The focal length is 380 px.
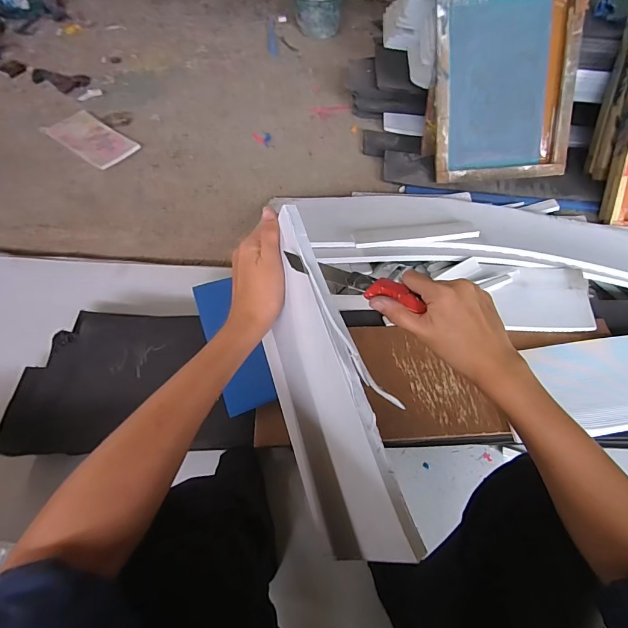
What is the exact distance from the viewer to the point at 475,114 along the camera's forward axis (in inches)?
40.13

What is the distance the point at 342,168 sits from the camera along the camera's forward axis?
1.158 metres

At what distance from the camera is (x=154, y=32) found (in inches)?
63.69

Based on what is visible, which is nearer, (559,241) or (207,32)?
(559,241)

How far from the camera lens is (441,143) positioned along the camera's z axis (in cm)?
100.7

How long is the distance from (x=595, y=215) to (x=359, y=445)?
46.06 inches

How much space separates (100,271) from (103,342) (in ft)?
0.783

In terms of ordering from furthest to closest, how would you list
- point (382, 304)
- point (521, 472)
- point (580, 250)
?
point (580, 250)
point (521, 472)
point (382, 304)

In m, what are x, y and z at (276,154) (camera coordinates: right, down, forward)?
(-0.103, -0.488, 1.213)

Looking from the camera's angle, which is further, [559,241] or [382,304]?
[559,241]

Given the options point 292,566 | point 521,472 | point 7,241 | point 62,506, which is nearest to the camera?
point 62,506

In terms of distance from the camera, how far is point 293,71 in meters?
1.457

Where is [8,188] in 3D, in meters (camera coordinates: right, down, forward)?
(-0.824, -0.343, 1.196)

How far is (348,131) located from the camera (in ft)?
4.080

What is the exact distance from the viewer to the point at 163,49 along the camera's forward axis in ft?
5.101

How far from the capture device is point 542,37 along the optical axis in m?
0.909

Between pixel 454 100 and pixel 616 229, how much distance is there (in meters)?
0.570

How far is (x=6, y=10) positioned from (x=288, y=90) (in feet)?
3.839

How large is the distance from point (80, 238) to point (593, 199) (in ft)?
4.627

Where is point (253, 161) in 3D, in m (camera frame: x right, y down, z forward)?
(-0.167, -0.456, 1.197)

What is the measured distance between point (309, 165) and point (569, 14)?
76.0cm

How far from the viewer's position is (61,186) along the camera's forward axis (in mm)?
1194

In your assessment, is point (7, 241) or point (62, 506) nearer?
point (62, 506)
